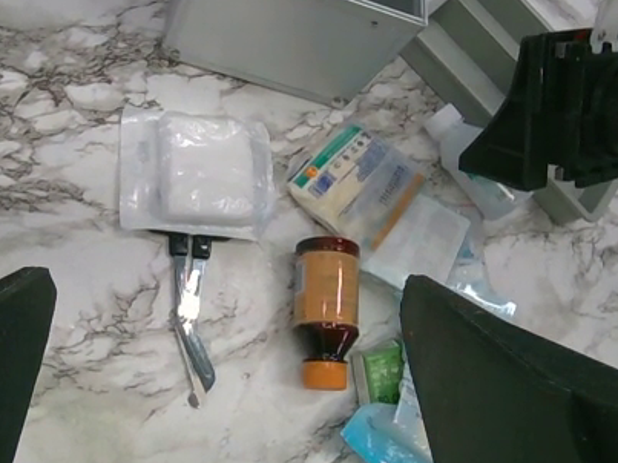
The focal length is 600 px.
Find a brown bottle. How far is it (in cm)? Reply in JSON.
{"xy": [325, 302], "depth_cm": 39.2}
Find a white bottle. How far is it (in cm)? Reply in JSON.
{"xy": [496, 200], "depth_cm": 48.2}
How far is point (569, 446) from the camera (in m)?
0.070
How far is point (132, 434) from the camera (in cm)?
36.7
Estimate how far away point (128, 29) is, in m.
0.456
